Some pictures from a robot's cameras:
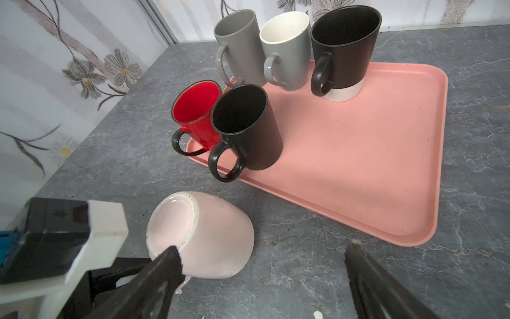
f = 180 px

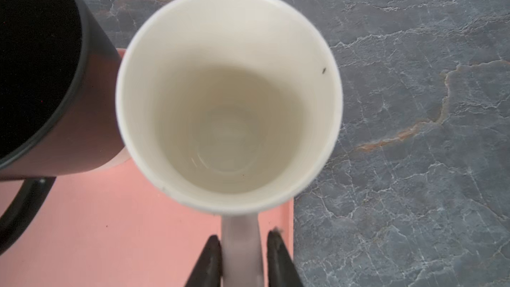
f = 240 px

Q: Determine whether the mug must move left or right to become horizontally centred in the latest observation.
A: right
